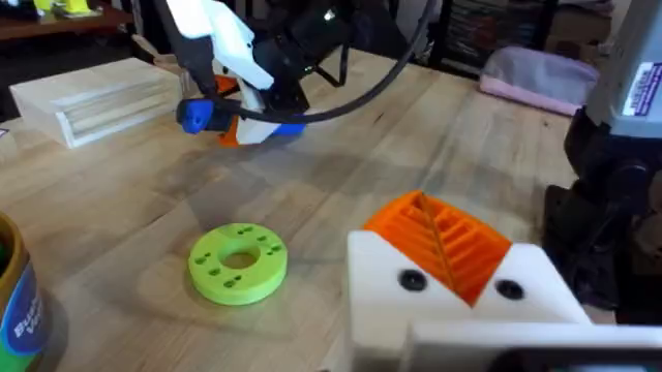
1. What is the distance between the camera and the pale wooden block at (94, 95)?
approximately 535 mm
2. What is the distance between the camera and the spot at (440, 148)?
approximately 618 mm
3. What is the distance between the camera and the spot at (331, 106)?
approximately 704 mm
